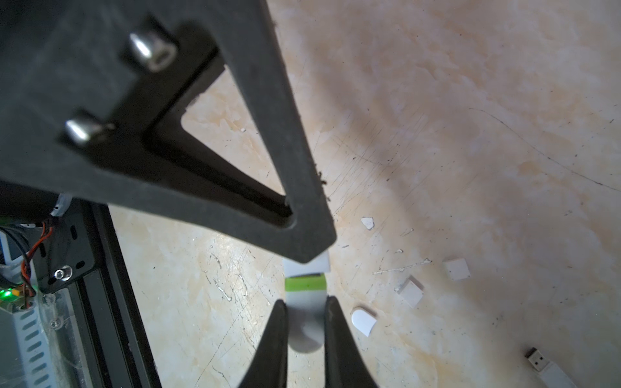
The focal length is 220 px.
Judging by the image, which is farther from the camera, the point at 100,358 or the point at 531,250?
the point at 100,358

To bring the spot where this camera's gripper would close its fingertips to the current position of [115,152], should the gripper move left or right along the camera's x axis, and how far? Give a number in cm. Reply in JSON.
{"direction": "left", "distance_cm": 4.7}

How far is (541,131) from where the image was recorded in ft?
0.730

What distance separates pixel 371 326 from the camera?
8.10 inches

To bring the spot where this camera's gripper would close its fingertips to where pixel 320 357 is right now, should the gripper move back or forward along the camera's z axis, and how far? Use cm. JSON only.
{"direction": "forward", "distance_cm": 11.7}

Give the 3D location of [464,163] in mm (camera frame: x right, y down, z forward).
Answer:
(168, -22, 225)

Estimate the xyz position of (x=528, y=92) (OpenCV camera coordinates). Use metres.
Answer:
(0.239, -0.092, 0.229)

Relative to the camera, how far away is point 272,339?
7.3 cm

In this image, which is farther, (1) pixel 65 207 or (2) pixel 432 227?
(1) pixel 65 207

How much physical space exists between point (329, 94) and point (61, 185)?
240 millimetres

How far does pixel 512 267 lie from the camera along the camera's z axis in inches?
8.16

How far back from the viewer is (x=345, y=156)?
23.9cm

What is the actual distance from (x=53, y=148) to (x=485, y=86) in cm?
32.7

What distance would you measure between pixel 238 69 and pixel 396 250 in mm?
222

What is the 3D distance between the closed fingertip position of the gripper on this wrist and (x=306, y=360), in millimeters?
160

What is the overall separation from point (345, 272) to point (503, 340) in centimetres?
15.2

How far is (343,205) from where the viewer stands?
23.1cm

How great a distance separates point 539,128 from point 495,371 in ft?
0.733

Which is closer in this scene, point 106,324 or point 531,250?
point 531,250

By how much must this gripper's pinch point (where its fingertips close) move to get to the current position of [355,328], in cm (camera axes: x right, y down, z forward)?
(5.1, 7.9, 11.7)

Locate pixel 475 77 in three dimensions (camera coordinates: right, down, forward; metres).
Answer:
(0.189, -0.111, 0.237)

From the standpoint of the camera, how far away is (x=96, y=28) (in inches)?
1.49

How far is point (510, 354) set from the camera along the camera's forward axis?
197mm

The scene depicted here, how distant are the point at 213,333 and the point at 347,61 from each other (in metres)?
0.315

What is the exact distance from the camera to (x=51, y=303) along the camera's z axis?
24.0 centimetres
